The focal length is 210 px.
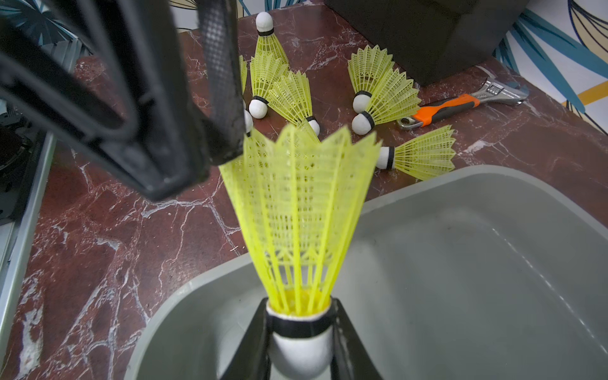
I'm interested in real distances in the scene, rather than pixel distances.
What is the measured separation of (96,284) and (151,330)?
13.4 cm

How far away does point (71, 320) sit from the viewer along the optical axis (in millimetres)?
205

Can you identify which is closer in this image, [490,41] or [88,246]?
[88,246]

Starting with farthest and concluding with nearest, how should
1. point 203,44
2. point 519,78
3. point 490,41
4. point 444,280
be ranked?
point 519,78, point 490,41, point 444,280, point 203,44

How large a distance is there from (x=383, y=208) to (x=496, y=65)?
372mm

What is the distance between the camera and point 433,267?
209 mm

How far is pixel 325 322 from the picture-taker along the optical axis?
7.3 centimetres

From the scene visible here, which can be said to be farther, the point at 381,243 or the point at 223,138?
the point at 381,243

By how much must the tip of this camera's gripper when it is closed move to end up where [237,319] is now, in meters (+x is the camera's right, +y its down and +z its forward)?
(-0.057, 0.061, 0.100)

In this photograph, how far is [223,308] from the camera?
0.19 metres

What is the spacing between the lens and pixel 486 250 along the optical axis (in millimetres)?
212

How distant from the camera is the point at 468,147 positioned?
0.28 m

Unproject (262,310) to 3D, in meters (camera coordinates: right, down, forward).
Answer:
(-0.014, 0.045, 0.084)

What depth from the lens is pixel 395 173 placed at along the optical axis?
267 millimetres

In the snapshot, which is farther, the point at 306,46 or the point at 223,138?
the point at 306,46

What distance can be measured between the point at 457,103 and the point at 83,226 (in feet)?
1.64

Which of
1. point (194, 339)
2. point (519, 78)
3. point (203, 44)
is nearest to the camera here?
point (203, 44)

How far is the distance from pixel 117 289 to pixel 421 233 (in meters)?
0.32

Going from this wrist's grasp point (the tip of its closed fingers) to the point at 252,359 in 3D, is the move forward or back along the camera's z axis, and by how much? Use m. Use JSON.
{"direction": "back", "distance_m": 0.032}

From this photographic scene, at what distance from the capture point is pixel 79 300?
21.3 cm

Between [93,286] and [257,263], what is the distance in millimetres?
250

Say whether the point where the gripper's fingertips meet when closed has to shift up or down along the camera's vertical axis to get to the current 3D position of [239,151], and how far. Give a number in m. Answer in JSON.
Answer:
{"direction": "up", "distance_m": 0.062}

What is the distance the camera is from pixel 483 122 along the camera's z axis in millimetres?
298

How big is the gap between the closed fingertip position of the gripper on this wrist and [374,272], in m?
0.14

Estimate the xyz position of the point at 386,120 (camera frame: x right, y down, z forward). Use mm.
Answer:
(118, -84, 286)

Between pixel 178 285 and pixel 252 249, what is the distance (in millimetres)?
187

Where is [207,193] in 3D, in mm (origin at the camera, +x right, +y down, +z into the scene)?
(-113, 6, 264)
